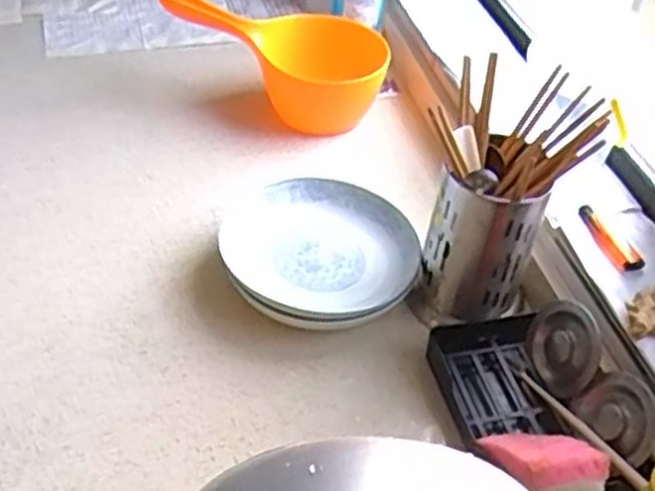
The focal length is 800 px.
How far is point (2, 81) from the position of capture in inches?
41.10

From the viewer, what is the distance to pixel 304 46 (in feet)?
3.529

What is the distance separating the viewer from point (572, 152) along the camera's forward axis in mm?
678

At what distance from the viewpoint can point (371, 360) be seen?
0.744 metres

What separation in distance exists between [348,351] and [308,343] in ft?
0.131

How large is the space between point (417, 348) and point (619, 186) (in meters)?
0.273

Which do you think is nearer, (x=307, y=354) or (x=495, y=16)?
(x=307, y=354)

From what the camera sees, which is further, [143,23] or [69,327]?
[143,23]

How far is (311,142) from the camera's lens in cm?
103.2

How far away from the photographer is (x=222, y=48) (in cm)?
116.5

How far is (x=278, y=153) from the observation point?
100.7 centimetres

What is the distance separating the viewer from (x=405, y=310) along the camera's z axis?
2.662 ft

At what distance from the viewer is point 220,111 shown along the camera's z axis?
3.473 feet

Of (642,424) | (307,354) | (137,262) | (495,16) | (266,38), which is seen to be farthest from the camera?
(495,16)

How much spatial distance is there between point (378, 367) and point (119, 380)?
0.773ft

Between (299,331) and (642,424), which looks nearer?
(642,424)

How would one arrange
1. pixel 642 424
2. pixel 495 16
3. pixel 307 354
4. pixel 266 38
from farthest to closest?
pixel 495 16 > pixel 266 38 > pixel 307 354 > pixel 642 424

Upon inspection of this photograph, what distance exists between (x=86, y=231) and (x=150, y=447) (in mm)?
286

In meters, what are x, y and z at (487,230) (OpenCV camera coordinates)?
(0.145, -0.013, 0.725)

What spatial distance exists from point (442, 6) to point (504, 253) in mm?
623

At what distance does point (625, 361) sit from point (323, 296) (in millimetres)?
284

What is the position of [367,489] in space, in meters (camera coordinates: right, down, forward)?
(0.015, 0.092, 0.302)

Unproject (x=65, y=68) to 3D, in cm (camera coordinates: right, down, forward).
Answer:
(-35.3, -23.8, 108.0)
